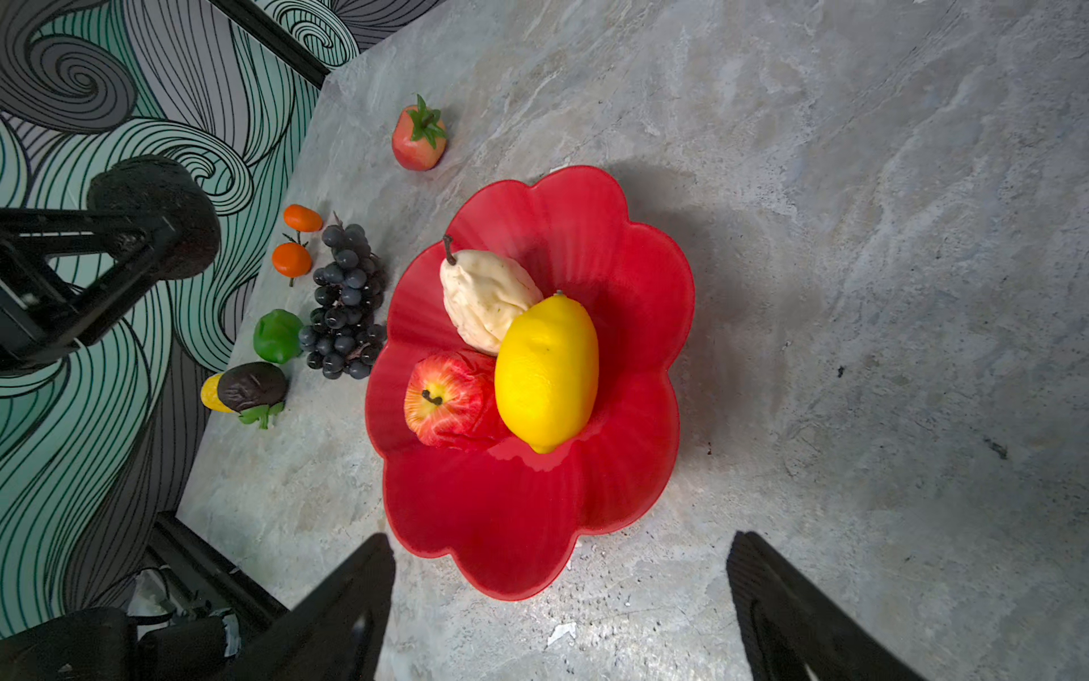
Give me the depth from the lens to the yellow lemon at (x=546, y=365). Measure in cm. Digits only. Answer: 22.0
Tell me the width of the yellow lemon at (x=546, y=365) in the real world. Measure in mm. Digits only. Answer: 61
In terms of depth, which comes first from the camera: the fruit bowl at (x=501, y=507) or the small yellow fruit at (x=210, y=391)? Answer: fruit bowl
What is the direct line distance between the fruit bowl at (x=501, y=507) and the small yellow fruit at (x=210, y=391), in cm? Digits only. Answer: 43.8
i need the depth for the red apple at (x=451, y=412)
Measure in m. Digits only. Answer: 0.240
